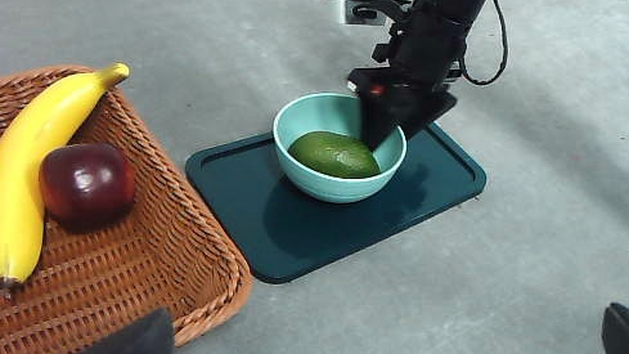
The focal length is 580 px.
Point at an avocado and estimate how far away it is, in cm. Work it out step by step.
Position in the image: (333, 155)
Edges: (292, 144), (377, 165)
Size in the image = √((377 − 292)² + (165 − 144)²) = 88 px
True size ≈ 7.9 cm
Distance = focal length × true size ÷ size in the image = 580 × 7.9 ÷ 88 = 52.1 cm
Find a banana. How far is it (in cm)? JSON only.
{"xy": [10, 204], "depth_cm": 41.1}
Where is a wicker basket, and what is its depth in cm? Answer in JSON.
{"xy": [167, 255], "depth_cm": 44.1}
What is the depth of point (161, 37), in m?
0.674
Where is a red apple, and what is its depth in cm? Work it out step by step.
Position in the image: (88, 178)
Edges: (81, 144), (95, 228)
Size in the image = √((95 − 81)² + (228 − 144)²) = 85 px
True size ≈ 6.3 cm
Distance = focal length × true size ÷ size in the image = 580 × 6.3 ÷ 85 = 43.0 cm
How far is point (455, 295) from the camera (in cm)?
49.6
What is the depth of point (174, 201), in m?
0.436
